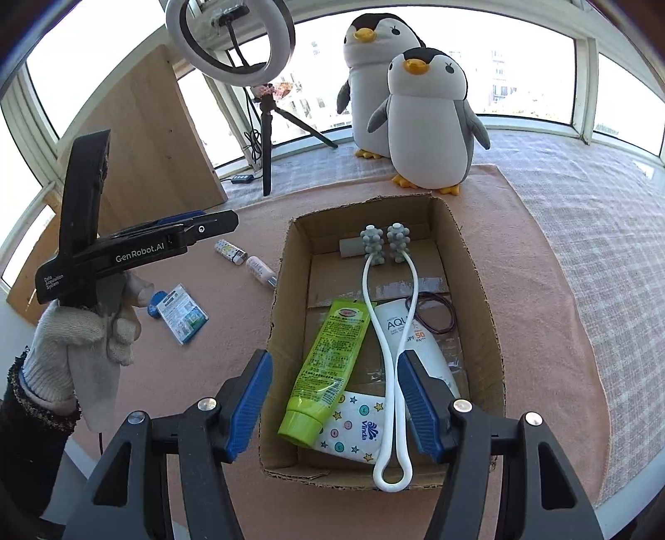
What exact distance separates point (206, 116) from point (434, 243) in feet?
1.91

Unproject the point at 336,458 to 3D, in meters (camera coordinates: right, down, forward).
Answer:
(0.002, 0.148, 0.187)

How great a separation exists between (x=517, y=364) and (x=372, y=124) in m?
0.37

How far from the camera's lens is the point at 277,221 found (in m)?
0.40

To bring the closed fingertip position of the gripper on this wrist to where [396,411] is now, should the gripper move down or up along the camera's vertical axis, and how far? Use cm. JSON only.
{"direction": "down", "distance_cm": 4.4}

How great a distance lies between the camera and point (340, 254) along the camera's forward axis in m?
0.31

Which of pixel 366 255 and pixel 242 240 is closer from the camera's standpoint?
pixel 366 255

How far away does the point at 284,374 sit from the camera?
0.21 metres

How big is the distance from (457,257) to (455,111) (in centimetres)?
19.3

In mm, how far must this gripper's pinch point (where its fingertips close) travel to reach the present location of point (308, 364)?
89

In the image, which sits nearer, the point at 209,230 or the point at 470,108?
the point at 209,230

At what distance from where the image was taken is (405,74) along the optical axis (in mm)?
219

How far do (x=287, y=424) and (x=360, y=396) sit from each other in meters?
0.06

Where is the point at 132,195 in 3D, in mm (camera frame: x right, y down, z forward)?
(-529, -243, 486)

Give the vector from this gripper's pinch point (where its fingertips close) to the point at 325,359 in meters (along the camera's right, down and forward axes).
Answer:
(-0.008, 0.024, 0.082)

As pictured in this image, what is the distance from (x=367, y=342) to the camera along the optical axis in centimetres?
24.4

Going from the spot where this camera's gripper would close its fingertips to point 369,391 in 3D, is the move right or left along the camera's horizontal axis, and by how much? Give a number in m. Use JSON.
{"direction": "right", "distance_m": 0.030}

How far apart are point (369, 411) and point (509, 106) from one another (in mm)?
730

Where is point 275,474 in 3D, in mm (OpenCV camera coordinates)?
(-40, 128, 139)

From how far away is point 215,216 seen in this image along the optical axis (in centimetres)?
18.5

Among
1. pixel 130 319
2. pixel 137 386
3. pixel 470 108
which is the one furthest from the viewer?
pixel 137 386

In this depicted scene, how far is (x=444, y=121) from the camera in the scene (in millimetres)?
245

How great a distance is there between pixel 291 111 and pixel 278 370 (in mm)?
553

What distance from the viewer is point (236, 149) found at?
0.56 metres

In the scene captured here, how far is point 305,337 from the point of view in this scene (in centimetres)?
26.6

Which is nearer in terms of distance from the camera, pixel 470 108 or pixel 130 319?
pixel 130 319

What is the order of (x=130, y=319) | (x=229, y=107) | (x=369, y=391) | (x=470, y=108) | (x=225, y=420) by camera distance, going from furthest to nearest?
(x=229, y=107) → (x=470, y=108) → (x=369, y=391) → (x=130, y=319) → (x=225, y=420)
